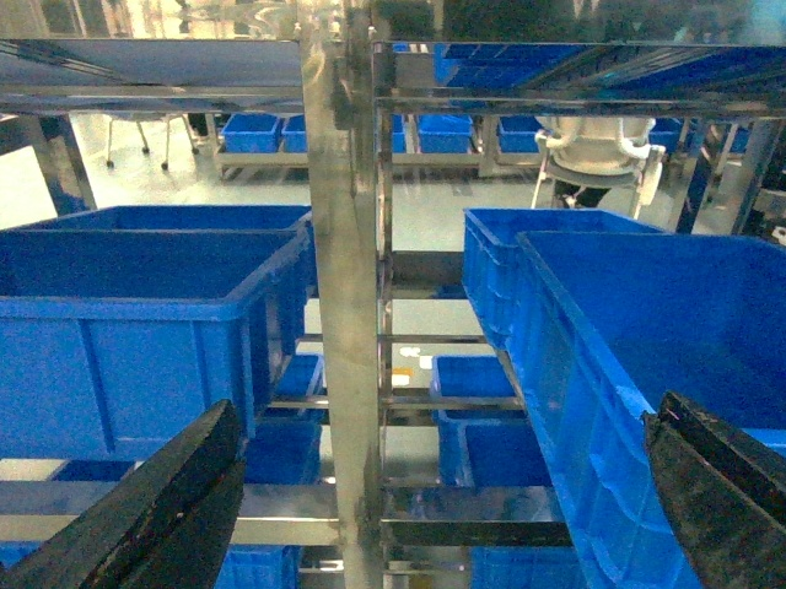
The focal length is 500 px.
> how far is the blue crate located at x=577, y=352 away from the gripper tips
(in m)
0.330 m away.
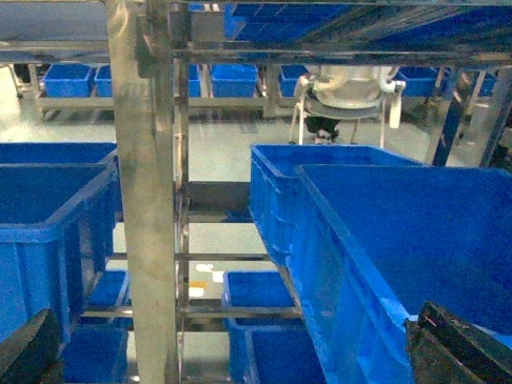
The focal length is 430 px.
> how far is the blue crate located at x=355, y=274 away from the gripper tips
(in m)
0.317 m away.
